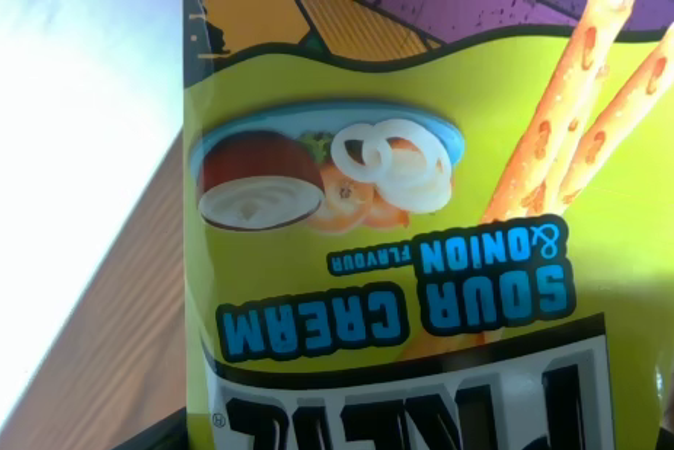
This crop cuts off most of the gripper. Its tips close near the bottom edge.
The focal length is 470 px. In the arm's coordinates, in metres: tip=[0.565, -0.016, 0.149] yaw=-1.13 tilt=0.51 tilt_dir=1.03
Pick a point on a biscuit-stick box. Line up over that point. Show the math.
Biscuit-stick box: at (450, 150)
Going straight down, the gripper lands at: (398, 429)
Gap right in the picture ≈ 0.014 m
Gap up in the picture ≈ 0.051 m
Picture right, in the arm's axes = (cos(yaw), sin(yaw)) = (cos(-1.13), sin(-1.13)) = (0.427, -0.904)
Picture up, in the arm's axes = (-sin(yaw), cos(yaw)) = (0.904, 0.427)
Move = gap right × picture right + gap up × picture up = 0.014 × (0.427, -0.904) + 0.051 × (0.904, 0.427) = (0.052, 0.009) m
Goal = tip + move = (0.565, -0.016) + (0.052, 0.009) = (0.617, -0.007) m
Distance to move = √(0.052² + 0.009²) = 0.053 m
Already lined up (within 0.02 m)? 0.053 ≥ 0.02, so no
